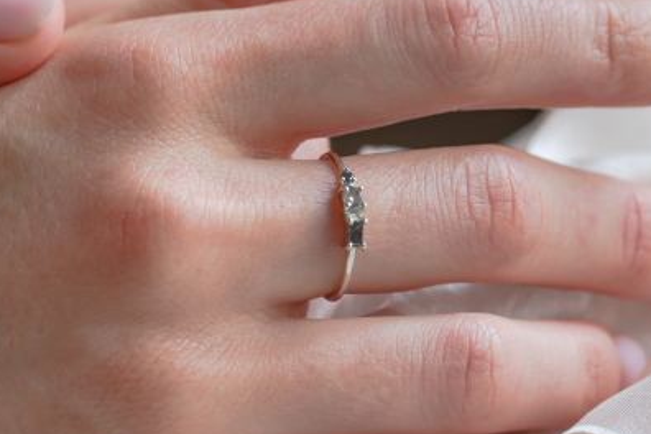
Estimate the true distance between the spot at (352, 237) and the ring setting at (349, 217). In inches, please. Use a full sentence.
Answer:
Between the spot at (352, 237) and the ring setting at (349, 217), the distance is 0.1 inches.
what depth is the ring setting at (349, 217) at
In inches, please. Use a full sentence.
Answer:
The depth of the ring setting at (349, 217) is 6.1 inches.
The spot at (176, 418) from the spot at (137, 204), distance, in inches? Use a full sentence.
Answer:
Measured in 3D, the distance from the spot at (176, 418) to the spot at (137, 204) is 1.1 inches.
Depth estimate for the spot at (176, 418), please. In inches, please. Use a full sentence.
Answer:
The spot at (176, 418) sits 6.0 inches from the camera.
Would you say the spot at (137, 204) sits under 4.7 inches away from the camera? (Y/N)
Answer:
N
